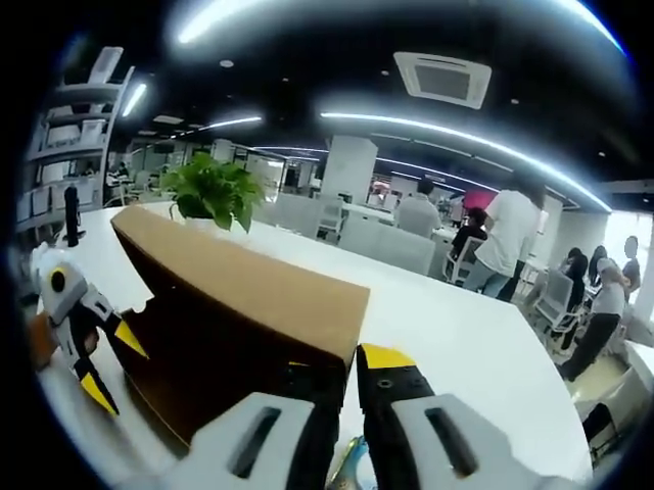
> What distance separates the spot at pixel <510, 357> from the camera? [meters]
0.39
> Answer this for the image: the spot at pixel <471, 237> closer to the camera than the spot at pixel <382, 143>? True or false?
true
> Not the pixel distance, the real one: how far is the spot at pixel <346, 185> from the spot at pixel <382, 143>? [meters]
1.36
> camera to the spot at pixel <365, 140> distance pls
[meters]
4.73
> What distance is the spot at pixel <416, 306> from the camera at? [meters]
0.61
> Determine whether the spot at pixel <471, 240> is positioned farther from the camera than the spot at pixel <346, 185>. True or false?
false
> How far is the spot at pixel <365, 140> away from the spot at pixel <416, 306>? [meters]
5.01
